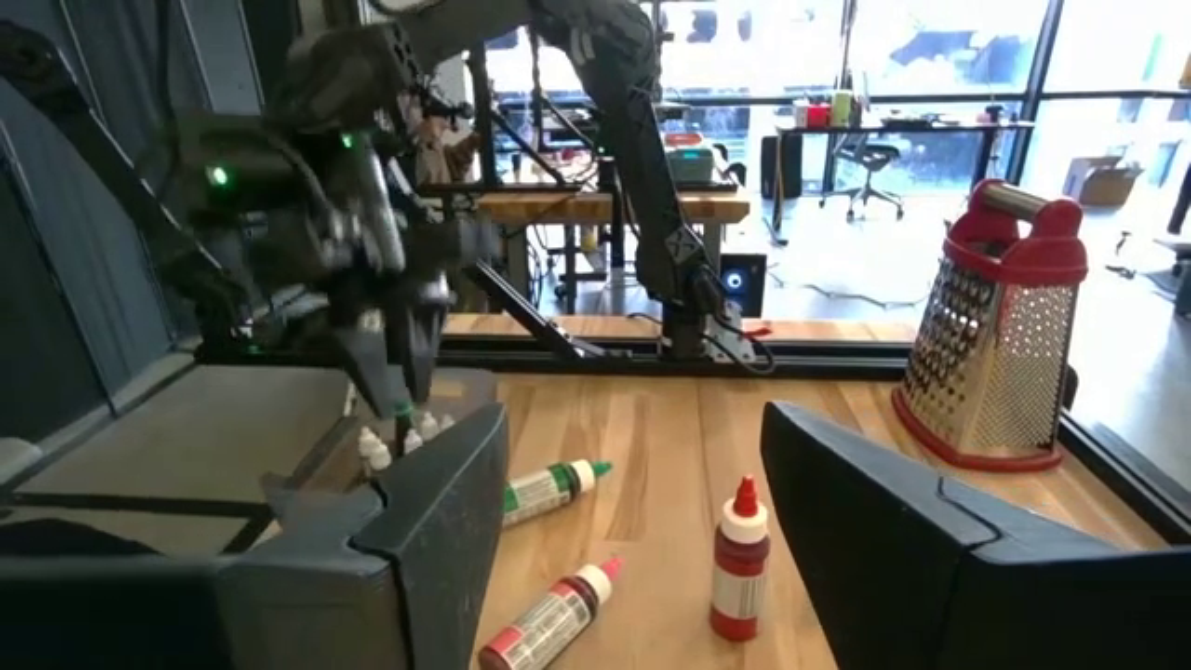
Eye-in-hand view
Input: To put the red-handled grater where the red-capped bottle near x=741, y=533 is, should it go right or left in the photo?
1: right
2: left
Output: 2: left
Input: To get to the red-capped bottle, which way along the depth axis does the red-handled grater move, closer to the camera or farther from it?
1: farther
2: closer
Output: 2: closer
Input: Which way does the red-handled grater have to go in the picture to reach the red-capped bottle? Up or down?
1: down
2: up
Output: 1: down
